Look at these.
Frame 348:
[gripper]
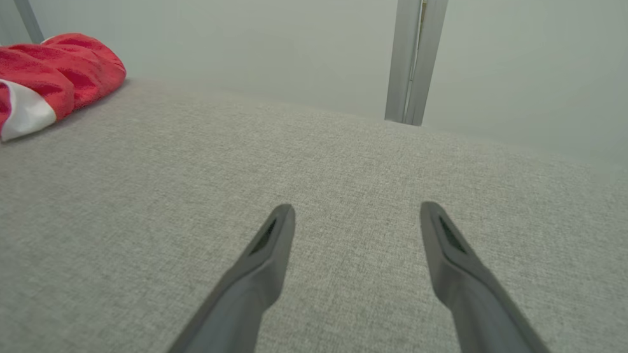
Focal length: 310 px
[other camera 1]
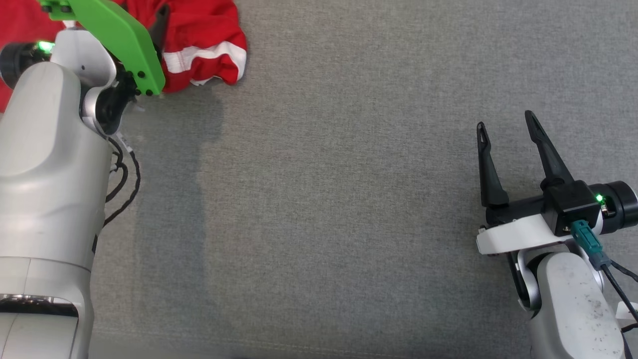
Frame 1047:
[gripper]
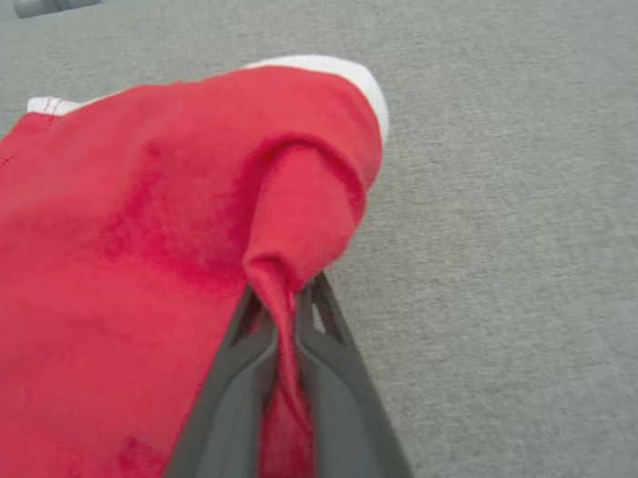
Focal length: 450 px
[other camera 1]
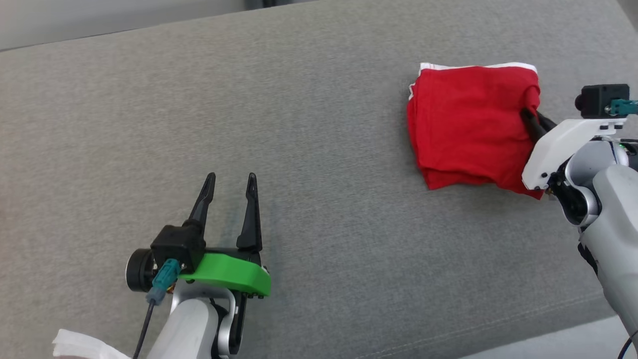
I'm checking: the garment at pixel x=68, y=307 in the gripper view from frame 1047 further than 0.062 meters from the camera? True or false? True.
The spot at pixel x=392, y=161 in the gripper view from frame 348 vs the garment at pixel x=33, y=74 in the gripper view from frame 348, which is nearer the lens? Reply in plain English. Comparing how far the spot at pixel x=392, y=161 in the gripper view from frame 348 and the garment at pixel x=33, y=74 in the gripper view from frame 348 are from the camera, the nearer is the spot at pixel x=392, y=161 in the gripper view from frame 348.
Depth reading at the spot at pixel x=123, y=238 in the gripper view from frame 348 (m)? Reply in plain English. From the lens, the spot at pixel x=123, y=238 in the gripper view from frame 348 is about 0.17 meters away.
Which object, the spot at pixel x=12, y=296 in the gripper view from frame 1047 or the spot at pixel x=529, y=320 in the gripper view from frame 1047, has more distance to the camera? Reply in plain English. Seen from the camera, of the spot at pixel x=12, y=296 in the gripper view from frame 1047 and the spot at pixel x=529, y=320 in the gripper view from frame 1047 the further one is the spot at pixel x=529, y=320 in the gripper view from frame 1047.
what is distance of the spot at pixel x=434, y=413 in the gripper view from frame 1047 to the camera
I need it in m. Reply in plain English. Seen from the camera, the spot at pixel x=434, y=413 in the gripper view from frame 1047 lies at a depth of 0.15 meters.
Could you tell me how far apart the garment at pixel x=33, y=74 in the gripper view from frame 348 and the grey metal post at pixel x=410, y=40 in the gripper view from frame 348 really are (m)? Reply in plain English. Going straight from the garment at pixel x=33, y=74 in the gripper view from frame 348 to the grey metal post at pixel x=410, y=40 in the gripper view from frame 348 covers 0.50 meters.
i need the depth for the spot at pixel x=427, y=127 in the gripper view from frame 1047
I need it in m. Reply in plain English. The depth of the spot at pixel x=427, y=127 in the gripper view from frame 1047 is 0.22 meters.
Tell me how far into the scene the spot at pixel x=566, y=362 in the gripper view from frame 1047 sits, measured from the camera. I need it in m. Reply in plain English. The spot at pixel x=566, y=362 in the gripper view from frame 1047 lies at roughly 0.16 meters from the camera.
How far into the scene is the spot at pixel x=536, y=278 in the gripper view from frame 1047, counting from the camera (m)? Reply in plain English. The picture puts the spot at pixel x=536, y=278 in the gripper view from frame 1047 at a depth of 0.18 meters.
